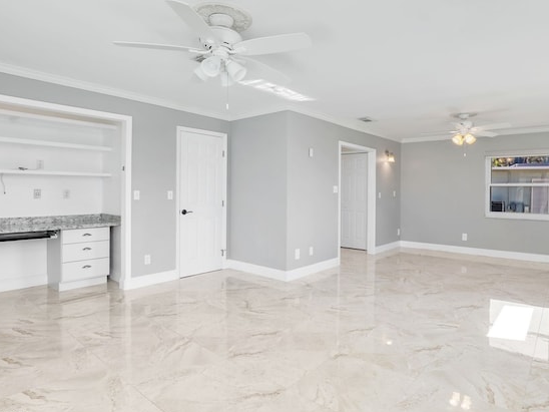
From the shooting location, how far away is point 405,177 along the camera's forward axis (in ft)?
26.1

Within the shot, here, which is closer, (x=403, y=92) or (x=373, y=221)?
(x=403, y=92)

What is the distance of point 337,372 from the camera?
8.41 feet

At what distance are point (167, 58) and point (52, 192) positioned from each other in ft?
8.67

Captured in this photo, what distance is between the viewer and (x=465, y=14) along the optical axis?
2.34 meters

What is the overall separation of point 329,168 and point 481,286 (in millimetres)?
2608

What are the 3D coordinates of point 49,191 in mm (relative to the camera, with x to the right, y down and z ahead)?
(-2870, -181, 4562)

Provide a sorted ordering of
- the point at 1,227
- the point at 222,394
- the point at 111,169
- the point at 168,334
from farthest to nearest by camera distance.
1. the point at 111,169
2. the point at 1,227
3. the point at 168,334
4. the point at 222,394

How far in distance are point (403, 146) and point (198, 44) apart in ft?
20.3

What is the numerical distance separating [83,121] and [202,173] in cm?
167

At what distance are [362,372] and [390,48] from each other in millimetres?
2477

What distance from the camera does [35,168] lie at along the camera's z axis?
444 centimetres

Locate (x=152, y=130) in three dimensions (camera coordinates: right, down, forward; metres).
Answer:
(-1.57, -0.97, 4.61)

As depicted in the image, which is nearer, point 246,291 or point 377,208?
point 246,291

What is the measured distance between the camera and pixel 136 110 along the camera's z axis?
4430 mm

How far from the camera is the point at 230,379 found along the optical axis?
2449 mm

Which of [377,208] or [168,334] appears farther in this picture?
[377,208]

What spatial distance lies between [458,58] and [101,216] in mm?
4630

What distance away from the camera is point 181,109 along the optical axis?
4.90 metres

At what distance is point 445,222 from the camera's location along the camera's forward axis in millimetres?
7480

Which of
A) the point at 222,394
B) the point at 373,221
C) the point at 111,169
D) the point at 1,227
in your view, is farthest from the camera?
the point at 373,221

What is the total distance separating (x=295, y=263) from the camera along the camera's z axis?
5086mm

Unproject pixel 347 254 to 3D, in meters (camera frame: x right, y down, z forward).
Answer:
(1.39, 0.92, 7.00)
